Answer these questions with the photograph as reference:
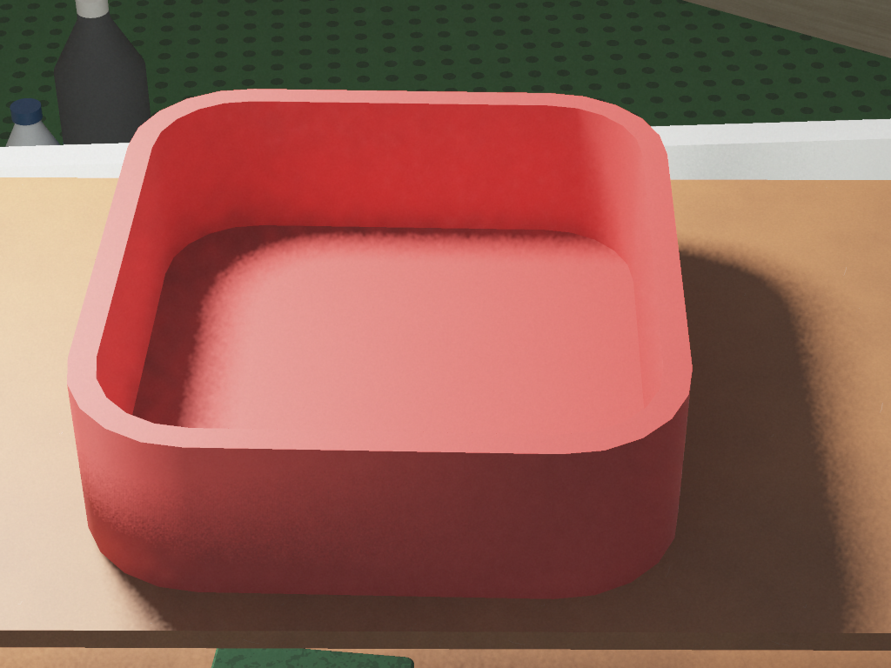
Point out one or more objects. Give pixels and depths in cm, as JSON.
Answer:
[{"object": "tray", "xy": [385, 328], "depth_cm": 57.3}]

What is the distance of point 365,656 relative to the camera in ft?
2.342

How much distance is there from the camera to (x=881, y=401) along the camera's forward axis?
21.73 inches

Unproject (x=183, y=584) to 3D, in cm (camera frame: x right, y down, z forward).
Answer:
(-6.5, 6.2, 49.2)

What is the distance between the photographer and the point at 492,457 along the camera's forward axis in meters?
0.463

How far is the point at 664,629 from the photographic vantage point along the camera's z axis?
483 mm

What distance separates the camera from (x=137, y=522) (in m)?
0.483

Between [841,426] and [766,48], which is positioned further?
[766,48]

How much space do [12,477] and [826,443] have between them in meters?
0.218

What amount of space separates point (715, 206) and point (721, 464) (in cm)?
12.3

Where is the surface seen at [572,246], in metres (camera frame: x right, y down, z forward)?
(0.039, -0.027, 0.606)

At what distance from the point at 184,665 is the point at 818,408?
30.3 centimetres

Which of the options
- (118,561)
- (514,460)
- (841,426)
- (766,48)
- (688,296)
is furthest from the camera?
(766,48)

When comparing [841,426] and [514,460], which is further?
[841,426]

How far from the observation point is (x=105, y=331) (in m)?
0.502

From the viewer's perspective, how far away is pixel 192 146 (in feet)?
1.932

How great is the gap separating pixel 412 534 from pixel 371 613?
0.024 metres

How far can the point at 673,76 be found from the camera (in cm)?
352.6
